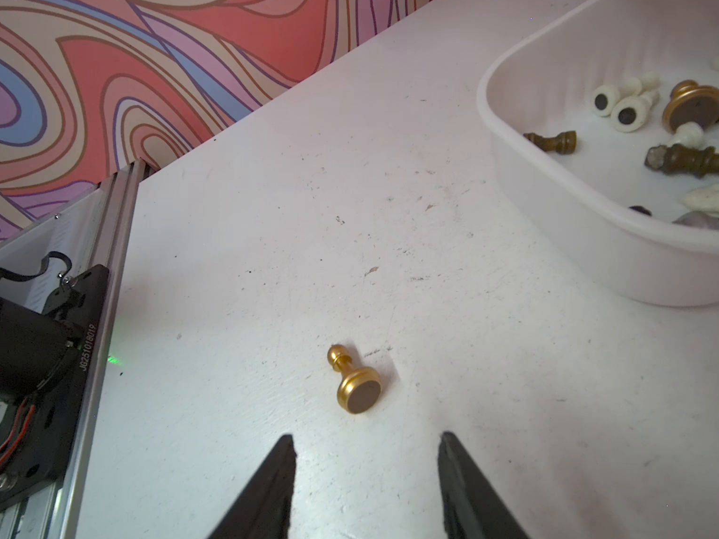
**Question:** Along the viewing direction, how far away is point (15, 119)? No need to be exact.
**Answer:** 42 cm.

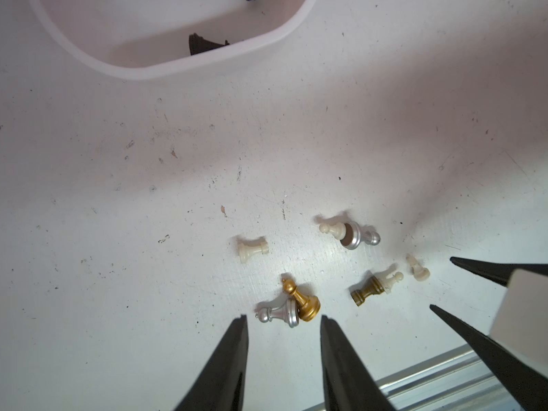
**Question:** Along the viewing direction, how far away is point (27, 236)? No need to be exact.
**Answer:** 21 cm.

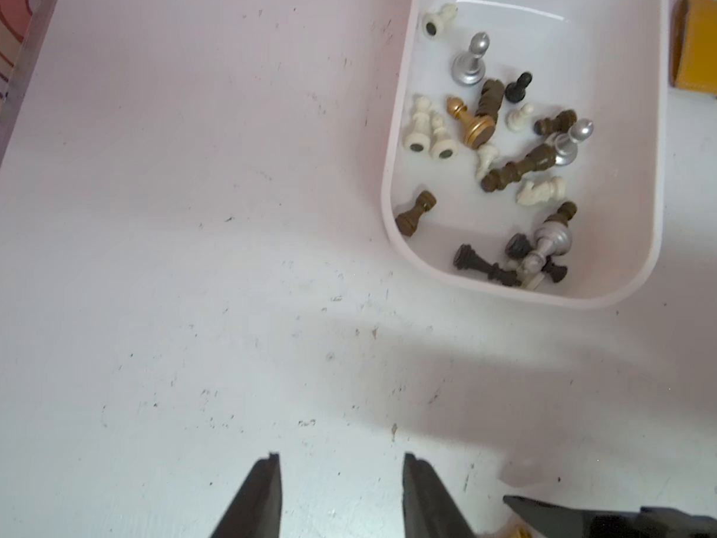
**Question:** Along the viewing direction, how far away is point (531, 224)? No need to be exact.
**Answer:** 30 cm.

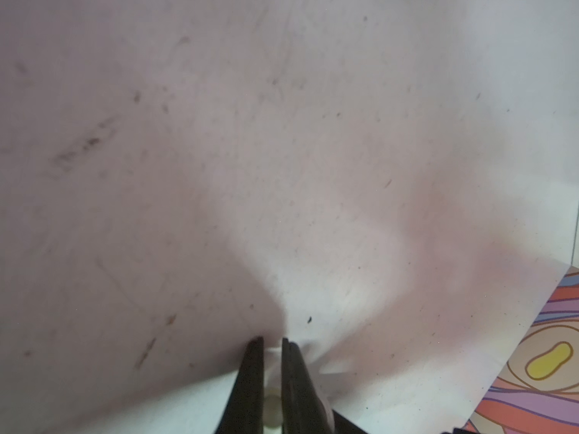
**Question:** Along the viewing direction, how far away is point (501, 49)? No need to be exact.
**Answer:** 11 cm.

